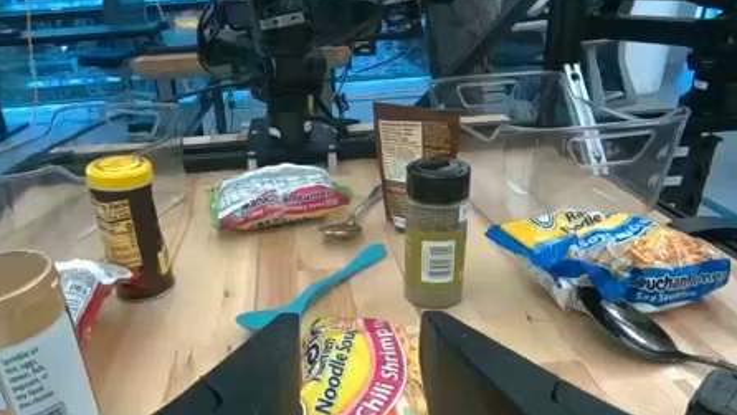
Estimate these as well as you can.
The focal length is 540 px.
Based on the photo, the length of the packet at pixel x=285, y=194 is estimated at 0.129 m.
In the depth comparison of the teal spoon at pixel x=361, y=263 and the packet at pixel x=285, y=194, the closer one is the teal spoon.
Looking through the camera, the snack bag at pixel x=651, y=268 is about 0.359 m away.
